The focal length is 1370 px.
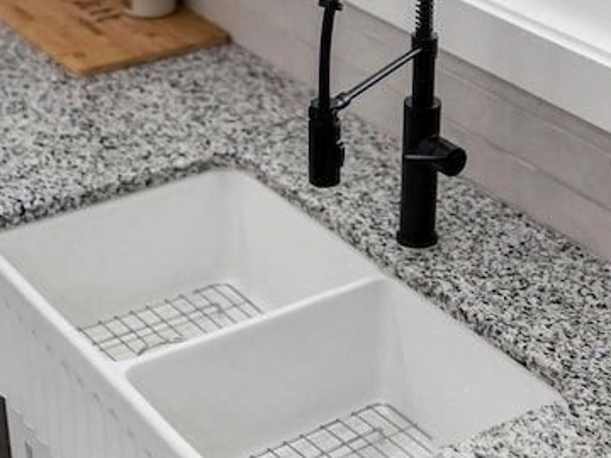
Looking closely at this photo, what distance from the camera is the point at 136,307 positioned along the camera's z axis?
2.08 m

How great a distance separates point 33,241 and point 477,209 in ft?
2.08

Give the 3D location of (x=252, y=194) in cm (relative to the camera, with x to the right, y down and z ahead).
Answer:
(-8, -5, 207)

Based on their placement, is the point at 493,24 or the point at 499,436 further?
the point at 493,24

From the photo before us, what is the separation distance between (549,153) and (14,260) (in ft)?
2.50

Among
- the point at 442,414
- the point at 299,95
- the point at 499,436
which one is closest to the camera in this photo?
the point at 499,436

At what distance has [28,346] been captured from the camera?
182 cm

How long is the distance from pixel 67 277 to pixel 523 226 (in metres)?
0.67

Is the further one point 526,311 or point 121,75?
point 121,75

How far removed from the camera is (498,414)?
5.62 feet

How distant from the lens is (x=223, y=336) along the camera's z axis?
172cm

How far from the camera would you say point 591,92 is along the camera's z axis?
171cm

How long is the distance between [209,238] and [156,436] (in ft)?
2.14

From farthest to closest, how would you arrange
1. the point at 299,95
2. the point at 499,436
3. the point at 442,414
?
1. the point at 299,95
2. the point at 442,414
3. the point at 499,436

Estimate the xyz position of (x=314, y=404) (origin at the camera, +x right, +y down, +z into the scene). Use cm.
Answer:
(1, 24, 186)

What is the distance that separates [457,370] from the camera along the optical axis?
5.78 ft

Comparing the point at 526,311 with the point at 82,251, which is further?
the point at 82,251

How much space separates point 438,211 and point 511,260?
0.52 feet

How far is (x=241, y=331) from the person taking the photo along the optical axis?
173 cm

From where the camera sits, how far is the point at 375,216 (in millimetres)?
1911

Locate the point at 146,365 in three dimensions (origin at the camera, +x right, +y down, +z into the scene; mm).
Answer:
(-193, 166, 1674)

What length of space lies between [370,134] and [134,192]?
15.2 inches

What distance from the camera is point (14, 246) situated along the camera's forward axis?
76.5 inches
